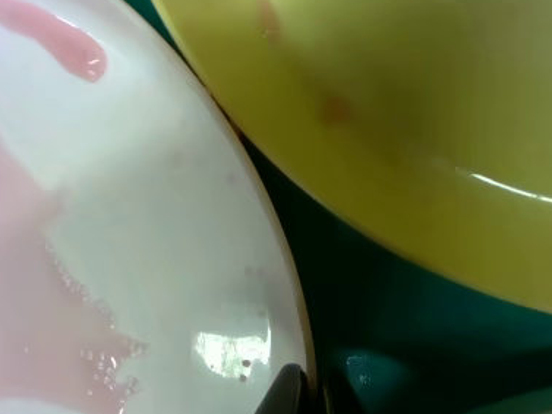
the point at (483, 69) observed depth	91 mm
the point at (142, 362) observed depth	125 mm
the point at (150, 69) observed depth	107 mm
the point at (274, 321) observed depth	109 mm
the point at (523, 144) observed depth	92 mm
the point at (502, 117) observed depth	92 mm
